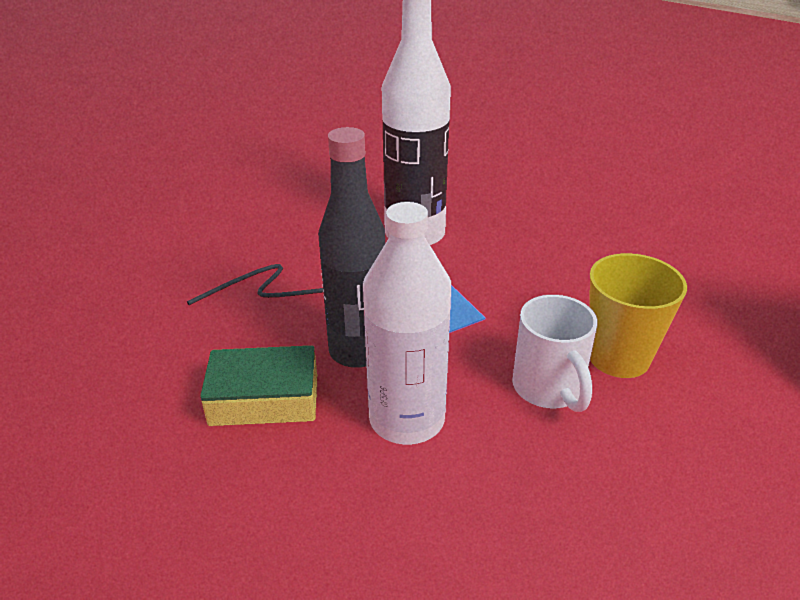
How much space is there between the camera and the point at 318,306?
774 millimetres

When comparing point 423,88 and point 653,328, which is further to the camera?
point 423,88

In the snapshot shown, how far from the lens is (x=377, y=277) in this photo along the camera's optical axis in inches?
21.07

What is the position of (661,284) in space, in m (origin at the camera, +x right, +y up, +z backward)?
(0.249, 0.015, -0.675)

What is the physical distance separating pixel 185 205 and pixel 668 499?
2.268 feet

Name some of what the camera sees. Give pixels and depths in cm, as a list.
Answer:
- bottle [407,331]: 54.0 cm
- cup [629,324]: 63.2 cm

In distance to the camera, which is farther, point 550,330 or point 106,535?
point 550,330

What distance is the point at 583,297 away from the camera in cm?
78.4

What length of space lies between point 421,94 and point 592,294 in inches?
11.05

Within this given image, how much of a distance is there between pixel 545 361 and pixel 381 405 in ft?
0.49

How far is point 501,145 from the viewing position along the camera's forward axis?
1.09 meters

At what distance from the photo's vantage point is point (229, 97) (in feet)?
4.09

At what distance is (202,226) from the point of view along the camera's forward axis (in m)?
0.91

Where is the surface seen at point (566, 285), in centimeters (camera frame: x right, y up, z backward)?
(18.8, 1.6, -80.2)

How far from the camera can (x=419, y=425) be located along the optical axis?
0.61 meters

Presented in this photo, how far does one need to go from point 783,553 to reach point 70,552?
1.763 ft

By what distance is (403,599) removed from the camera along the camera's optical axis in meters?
0.51

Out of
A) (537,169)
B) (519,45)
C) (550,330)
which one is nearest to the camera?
(550,330)
